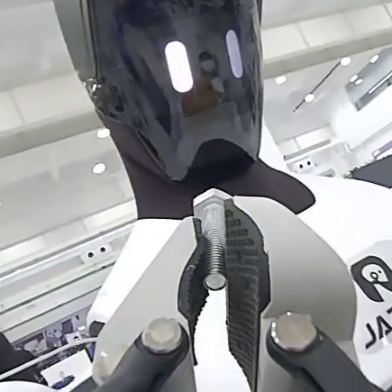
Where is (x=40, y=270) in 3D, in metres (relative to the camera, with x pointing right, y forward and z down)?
(-1.972, 5.610, 0.961)

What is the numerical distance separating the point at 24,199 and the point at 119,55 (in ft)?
19.095

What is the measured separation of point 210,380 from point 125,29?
245 millimetres

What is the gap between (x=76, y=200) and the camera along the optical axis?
5.865 m

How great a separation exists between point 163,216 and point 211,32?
0.505 feet

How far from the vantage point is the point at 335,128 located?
20.621 ft

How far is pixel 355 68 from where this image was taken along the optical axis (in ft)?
20.352

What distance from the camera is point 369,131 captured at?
6.074m

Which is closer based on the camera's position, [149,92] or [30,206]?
[149,92]

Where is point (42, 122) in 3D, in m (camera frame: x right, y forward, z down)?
(-1.418, 4.195, -0.646)

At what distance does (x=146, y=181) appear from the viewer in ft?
1.288

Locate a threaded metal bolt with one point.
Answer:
[211, 246]

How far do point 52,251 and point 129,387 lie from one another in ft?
19.887

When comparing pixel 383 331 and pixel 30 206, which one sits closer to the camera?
pixel 383 331

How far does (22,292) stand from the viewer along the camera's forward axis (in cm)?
556.3

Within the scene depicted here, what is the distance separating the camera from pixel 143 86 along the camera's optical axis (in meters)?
0.340

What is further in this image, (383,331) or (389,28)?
(389,28)

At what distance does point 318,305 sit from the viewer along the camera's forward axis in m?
0.092
